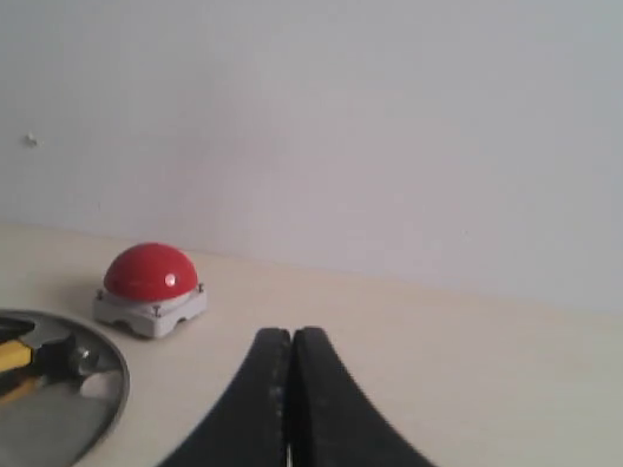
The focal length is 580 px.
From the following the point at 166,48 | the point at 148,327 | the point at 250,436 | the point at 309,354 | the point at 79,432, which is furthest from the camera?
the point at 166,48

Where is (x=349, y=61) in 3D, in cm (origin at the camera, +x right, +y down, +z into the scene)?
(4.2, -18.8, 63.2)

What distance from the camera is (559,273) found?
26.84 inches

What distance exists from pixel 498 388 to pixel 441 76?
32.2cm

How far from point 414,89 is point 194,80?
0.816ft

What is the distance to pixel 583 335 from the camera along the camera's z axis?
63.4 cm

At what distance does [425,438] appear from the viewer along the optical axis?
0.46 metres

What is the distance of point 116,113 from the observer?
0.68m

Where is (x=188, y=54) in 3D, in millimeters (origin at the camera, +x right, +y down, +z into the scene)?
(-139, -202, 647)

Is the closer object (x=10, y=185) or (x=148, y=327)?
(x=148, y=327)

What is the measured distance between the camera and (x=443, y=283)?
0.71 meters

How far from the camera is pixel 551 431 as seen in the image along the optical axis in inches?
19.20

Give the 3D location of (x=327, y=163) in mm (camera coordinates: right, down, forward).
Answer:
(19, -82, 677)

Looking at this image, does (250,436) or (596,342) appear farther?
(596,342)

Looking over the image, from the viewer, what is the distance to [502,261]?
0.69m

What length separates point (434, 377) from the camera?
1.764 ft

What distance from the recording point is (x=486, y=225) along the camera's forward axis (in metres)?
0.68

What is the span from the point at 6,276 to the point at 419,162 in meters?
0.47

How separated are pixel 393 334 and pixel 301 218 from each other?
0.615ft

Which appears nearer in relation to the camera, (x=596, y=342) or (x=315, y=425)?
(x=315, y=425)

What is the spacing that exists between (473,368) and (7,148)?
1.976ft

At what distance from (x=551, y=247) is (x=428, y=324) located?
173 mm

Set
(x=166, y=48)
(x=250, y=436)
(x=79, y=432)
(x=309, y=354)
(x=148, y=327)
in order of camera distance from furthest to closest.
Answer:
1. (x=166, y=48)
2. (x=148, y=327)
3. (x=79, y=432)
4. (x=309, y=354)
5. (x=250, y=436)
